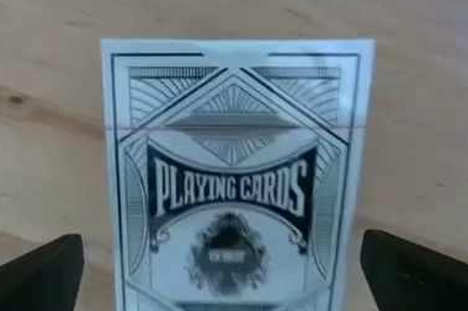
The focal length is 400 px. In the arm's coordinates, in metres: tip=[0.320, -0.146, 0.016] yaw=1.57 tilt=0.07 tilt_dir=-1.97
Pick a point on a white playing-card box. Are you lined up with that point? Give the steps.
White playing-card box: pixel (235, 196)
Going straight down, the gripper lands at: (219, 243)
Error right in the picture: about 0.004 m
Error up in the picture: about 0.014 m
Picture right, in the arm's axes = (cos(yaw), sin(yaw)) = (cos(1.57), sin(1.57)) = (0.001, 1.000)
Picture up, in the arm's axes = (-sin(yaw), cos(yaw)) = (-1.000, 0.001)
Move = error right * picture right + error up * picture up = 0.004 * (0.001, 1.000) + 0.014 * (-1.000, 0.001) = (-0.014, 0.004) m
New position = tip + move = (0.320, -0.146) + (-0.014, 0.004) = (0.306, -0.142) m
Distance to move = sqrt((-0.014)^2 + 0.004^2) = 0.015 m
Lined up (within 0.02 m)? 0.015 < 0.02, so yes
